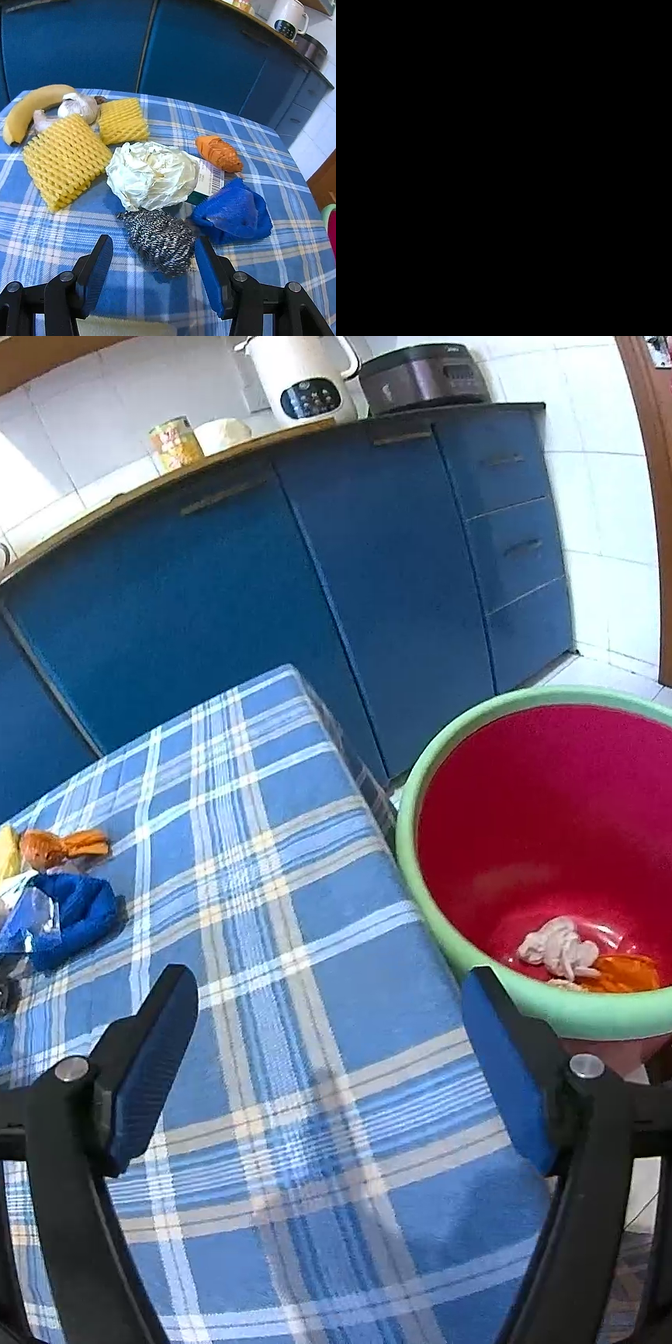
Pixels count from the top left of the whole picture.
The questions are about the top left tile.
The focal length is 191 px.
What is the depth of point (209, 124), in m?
0.288
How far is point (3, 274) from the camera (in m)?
0.106
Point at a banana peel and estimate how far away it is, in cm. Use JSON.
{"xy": [33, 109], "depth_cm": 20.5}
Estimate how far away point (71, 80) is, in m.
0.407
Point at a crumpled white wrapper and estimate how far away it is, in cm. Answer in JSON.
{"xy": [152, 175], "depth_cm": 12.2}
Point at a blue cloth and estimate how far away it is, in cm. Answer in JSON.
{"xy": [234, 215], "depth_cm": 14.7}
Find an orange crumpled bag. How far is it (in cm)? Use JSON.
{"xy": [218, 153], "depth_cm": 17.9}
